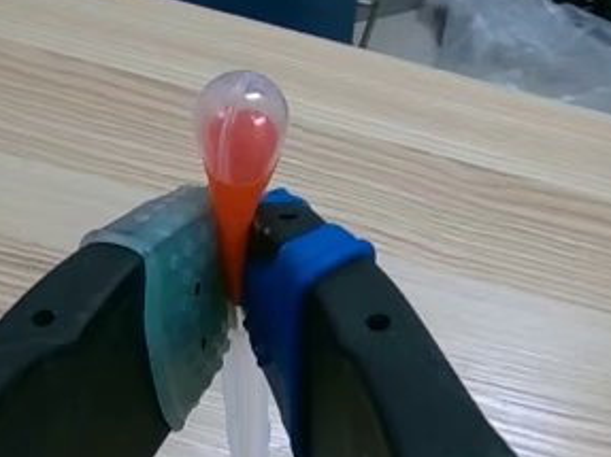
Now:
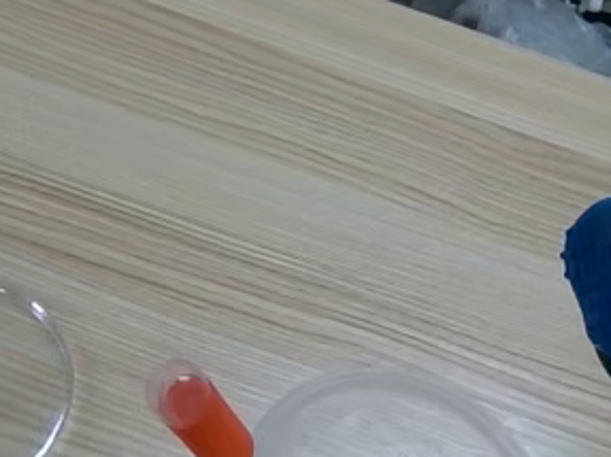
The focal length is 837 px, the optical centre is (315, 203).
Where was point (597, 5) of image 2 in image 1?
out of view
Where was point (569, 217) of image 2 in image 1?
[519, 243]
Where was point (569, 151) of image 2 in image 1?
[519, 178]
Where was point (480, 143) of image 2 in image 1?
[435, 178]
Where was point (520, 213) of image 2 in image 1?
[475, 244]
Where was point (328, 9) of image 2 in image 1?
[287, 58]
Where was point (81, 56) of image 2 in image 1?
[59, 130]
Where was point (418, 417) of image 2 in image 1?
out of view
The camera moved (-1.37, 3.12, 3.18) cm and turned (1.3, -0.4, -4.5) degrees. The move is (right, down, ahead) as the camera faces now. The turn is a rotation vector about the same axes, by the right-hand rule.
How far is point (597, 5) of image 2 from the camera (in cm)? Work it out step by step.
Same point in image 1: out of view, so can't triangulate
Estimated depth ≈ 157.3 cm
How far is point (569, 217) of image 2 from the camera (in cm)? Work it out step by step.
Same point in image 1: (519, 243)
Lens distortion: small
Corrected for the turn = (519, 243) rotated by (-1.3, 0.4, 4.5) degrees = (521, 278)
Shift in y = 278 - 217 = 61 px
Pixels from centre = 278 - 203 = 75 px
Depth = (focal length * move down - pixels from centre * move ahead) / shift = (837 * 3.12 - 75 * 3.18) / 61 = (2611.44 - 238.5) / 61 = 2372.94 / 61 = 38.9 cm
